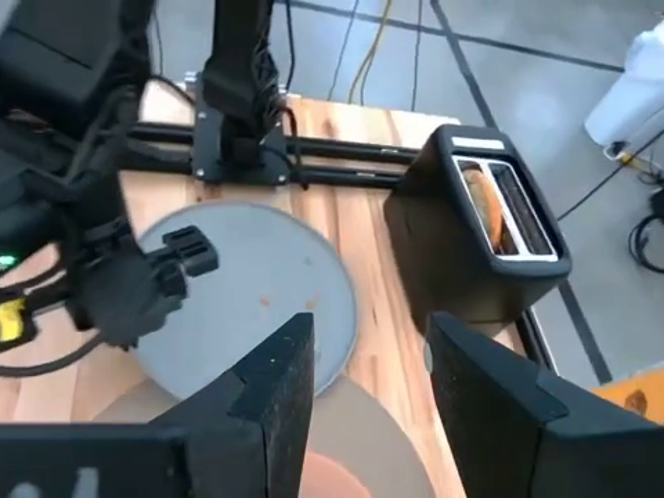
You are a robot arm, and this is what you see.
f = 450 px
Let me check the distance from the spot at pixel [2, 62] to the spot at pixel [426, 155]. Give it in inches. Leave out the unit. 16.8
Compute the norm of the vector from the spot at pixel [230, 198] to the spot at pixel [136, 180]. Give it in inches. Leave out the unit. 4.7
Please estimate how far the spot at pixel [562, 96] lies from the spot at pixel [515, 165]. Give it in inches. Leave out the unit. 102.4
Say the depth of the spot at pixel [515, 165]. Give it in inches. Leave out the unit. 21.6
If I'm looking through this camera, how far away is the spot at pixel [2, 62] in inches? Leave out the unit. 9.6
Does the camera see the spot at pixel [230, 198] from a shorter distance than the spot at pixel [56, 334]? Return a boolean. false
